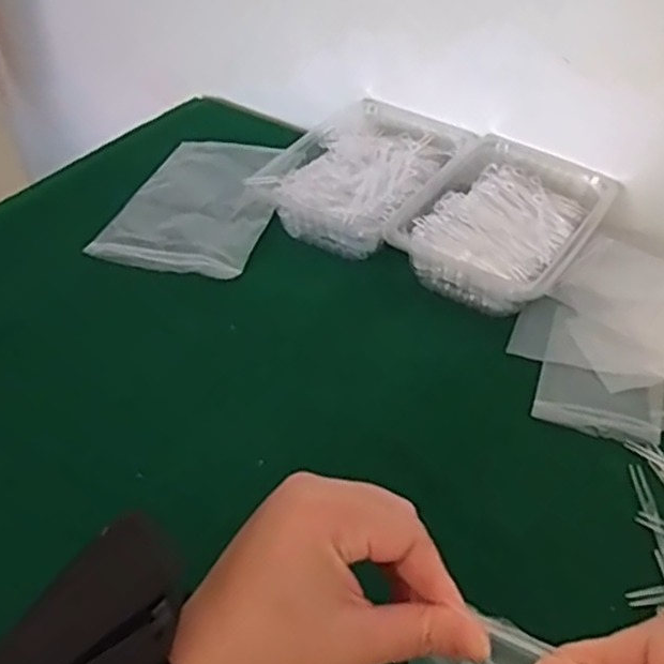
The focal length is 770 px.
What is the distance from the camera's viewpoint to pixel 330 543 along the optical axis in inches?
11.15

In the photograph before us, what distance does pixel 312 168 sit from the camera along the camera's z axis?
63.4cm

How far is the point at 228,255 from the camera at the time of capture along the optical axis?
24.18 inches

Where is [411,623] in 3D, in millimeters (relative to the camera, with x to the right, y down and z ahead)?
(30, 108, 288)

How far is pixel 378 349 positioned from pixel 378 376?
0.078ft

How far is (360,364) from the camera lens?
53.1 cm

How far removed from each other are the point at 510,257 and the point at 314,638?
35.3cm

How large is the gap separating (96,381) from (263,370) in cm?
11.4

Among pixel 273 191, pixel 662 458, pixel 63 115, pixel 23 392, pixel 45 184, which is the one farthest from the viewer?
pixel 63 115

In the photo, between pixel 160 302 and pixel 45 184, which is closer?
pixel 160 302

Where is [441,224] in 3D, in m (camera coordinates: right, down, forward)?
(0.084, -0.082, 0.580)

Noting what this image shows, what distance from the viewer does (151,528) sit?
1.608ft

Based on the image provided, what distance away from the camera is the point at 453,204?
597 millimetres

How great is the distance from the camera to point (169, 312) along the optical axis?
57.9 cm

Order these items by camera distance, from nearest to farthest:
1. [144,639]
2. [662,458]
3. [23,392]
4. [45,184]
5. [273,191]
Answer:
[144,639]
[662,458]
[23,392]
[273,191]
[45,184]

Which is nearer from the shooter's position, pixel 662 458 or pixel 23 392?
pixel 662 458

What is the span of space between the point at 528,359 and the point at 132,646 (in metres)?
0.350

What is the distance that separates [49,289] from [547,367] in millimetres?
367

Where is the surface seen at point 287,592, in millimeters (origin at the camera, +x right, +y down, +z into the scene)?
(-15, 93, 280)

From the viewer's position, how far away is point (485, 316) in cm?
56.7

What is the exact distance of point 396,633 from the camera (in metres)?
0.287

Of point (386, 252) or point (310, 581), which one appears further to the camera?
point (386, 252)

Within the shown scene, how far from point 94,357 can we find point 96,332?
0.82 inches
